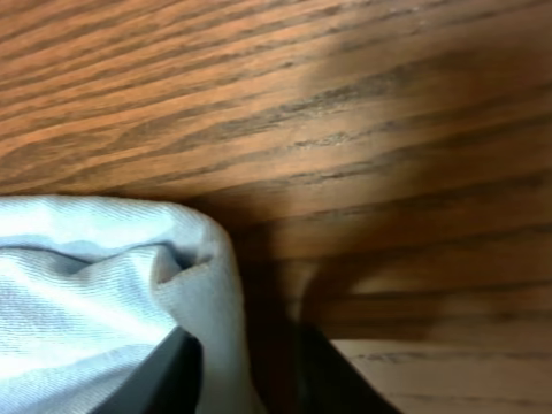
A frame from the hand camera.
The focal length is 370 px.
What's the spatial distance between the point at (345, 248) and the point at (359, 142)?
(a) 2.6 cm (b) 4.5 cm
(a)
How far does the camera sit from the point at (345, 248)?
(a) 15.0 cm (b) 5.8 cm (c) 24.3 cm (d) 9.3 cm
(d)
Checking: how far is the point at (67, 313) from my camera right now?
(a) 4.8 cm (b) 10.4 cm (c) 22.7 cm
(b)
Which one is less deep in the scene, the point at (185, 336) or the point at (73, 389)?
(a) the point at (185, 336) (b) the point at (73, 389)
(a)
